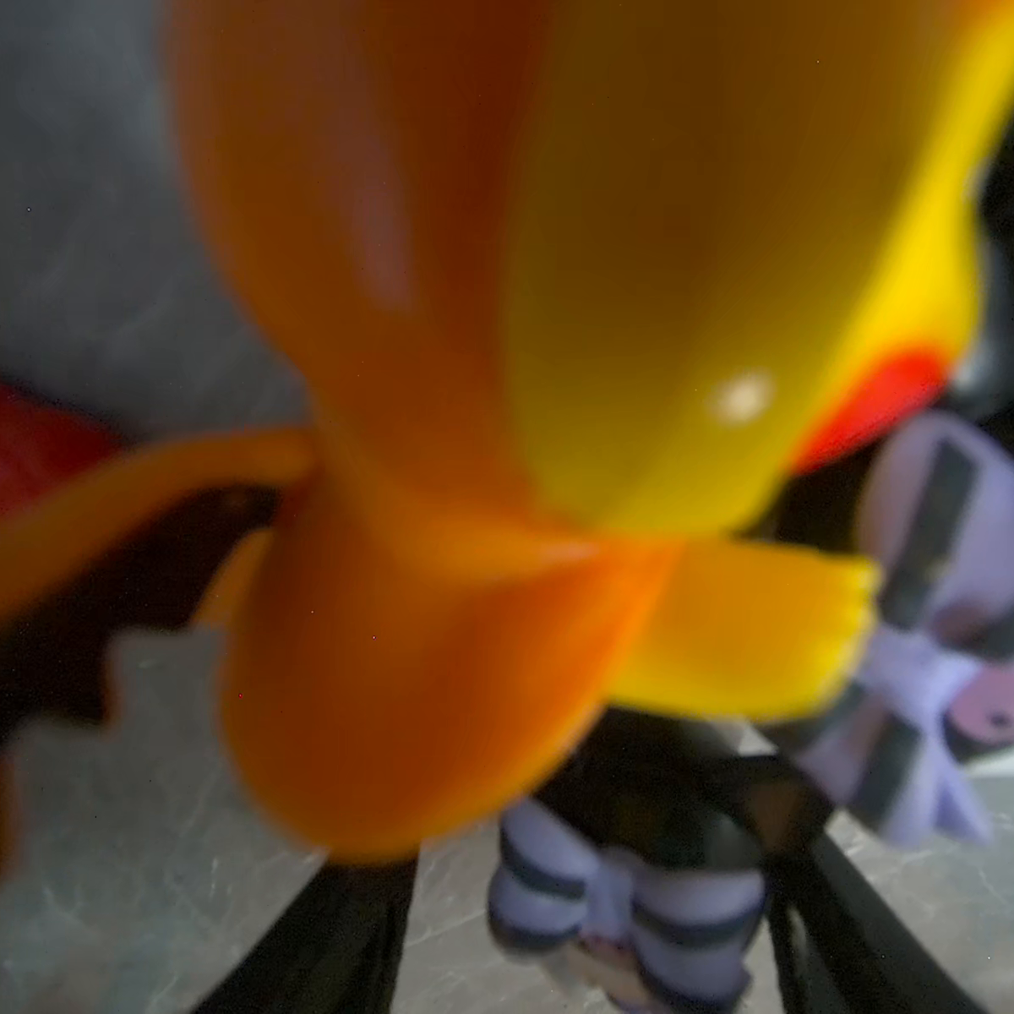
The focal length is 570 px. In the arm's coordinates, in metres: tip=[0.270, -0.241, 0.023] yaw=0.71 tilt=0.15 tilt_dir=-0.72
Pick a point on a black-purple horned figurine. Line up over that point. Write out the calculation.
Black-purple horned figurine: pixel (623, 905)
Where the gripper would land: (591, 764)
Gap right in the picture ~ 0.003 m
Gap up in the picture ~ 0.024 m (as if seen from straight overhead; perspective puts the point's pixel below the landing spot)
Picture right, in the arm's axes = (cos(yaw), sin(yaw)) = (cos(0.71), sin(0.71)) = (0.758, 0.652)
Picture up, in the arm's axes = (-sin(yaw), cos(yaw)) = (-0.652, 0.758)
Move = gap right * picture right + gap up * picture up = 0.003 * (0.758, 0.652) + 0.024 * (-0.652, 0.758) = (-0.013, 0.020) m
New position = tip + move = (0.270, -0.241) + (-0.013, 0.020) = (0.257, -0.221) m
Distance to move = sqrt((-0.013)**2 + 0.020**2) = 0.024 m
Lined up already (within 0.02 m)? 0.024 >= 0.02, so no
